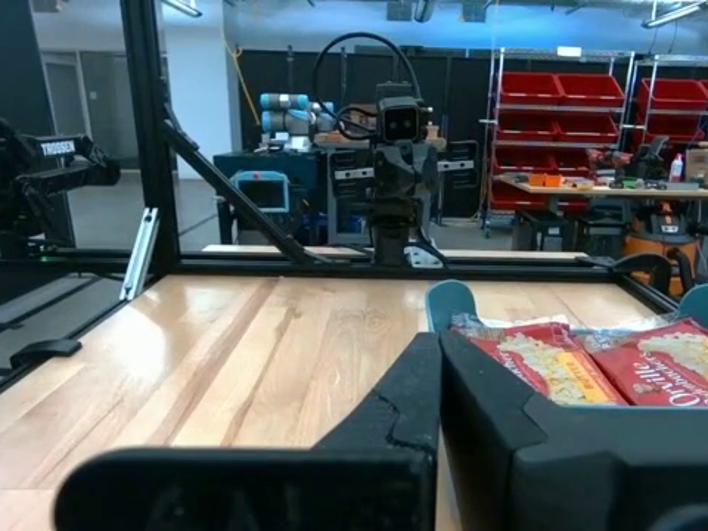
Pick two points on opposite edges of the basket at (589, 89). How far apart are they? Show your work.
Real span ≈ 51.2 cm
Opposite edges: (564, 90), (621, 90)
Apparent span = 621 - 564 = 57 px
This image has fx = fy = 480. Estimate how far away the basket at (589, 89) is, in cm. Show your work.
Depth = focal length * real span / apparent span = 480 * 51.2 / 57 = 431.2 cm
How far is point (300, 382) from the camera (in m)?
0.461
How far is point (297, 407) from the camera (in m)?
0.423
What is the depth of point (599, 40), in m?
4.575
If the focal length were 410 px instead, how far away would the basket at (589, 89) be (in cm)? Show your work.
Depth = focal length * real span / apparent span = 410 * 51.2 / 57 = 368.3 cm
